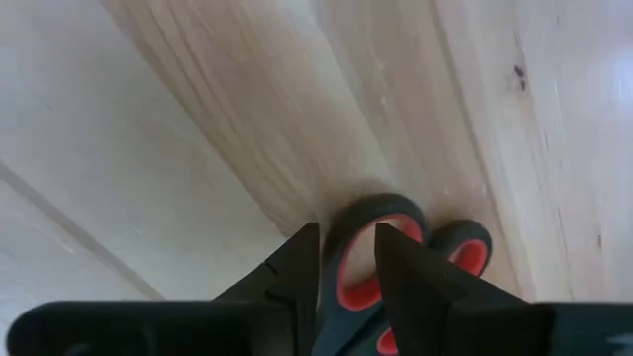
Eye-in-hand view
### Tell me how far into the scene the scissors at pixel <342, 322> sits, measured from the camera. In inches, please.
4.9 inches.

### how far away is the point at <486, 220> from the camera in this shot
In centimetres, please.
13.8 centimetres.

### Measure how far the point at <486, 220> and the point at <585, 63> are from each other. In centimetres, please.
7.0 centimetres.

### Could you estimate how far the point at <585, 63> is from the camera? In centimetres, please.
12.1 centimetres.

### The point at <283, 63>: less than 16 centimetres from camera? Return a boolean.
True

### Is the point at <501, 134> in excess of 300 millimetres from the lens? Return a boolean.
False

